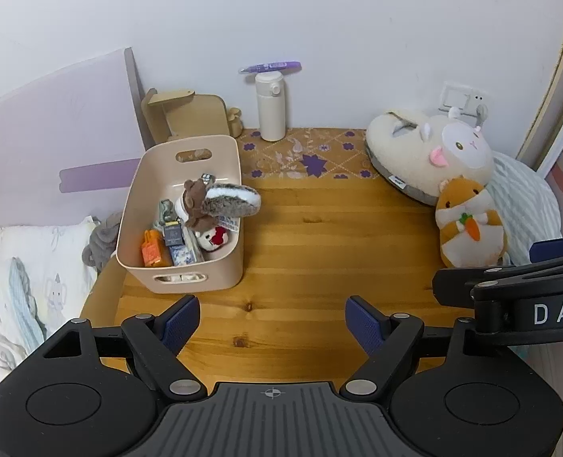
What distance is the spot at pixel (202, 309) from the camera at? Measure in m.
About 0.475 m

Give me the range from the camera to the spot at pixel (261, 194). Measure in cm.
About 62.3 cm

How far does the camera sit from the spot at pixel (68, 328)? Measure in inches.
About 3.0 in

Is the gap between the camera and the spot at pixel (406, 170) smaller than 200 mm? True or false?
False

